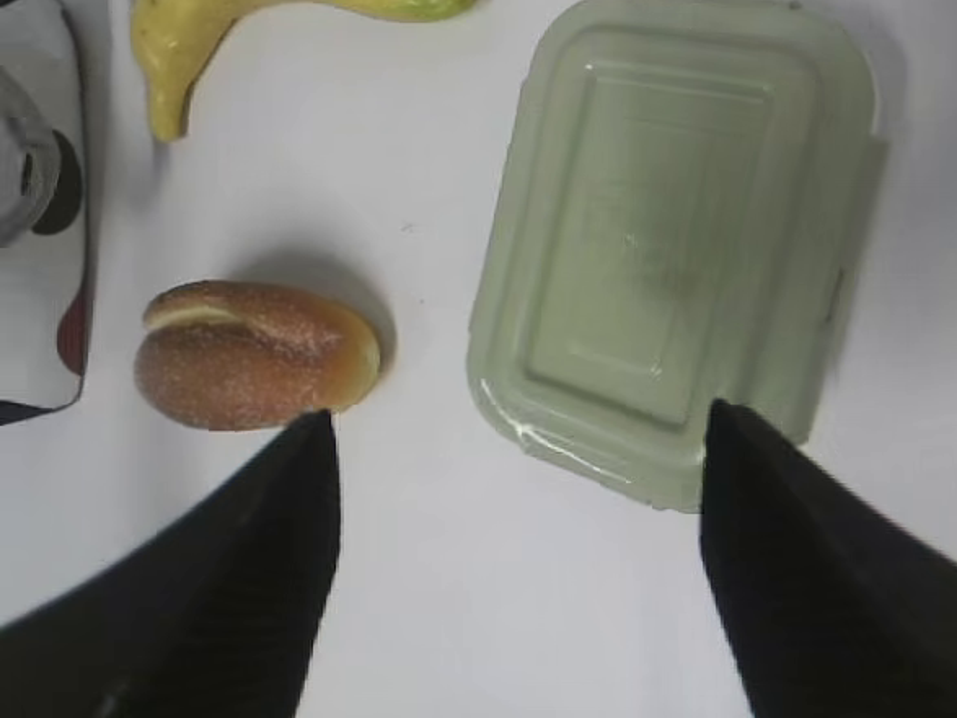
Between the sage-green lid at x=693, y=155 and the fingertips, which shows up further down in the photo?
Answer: the fingertips
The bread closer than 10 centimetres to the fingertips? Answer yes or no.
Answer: no
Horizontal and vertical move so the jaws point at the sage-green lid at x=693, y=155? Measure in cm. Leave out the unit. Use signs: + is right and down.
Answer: +5.0, -1.8
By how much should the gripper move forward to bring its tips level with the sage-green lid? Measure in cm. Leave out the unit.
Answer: 11.4
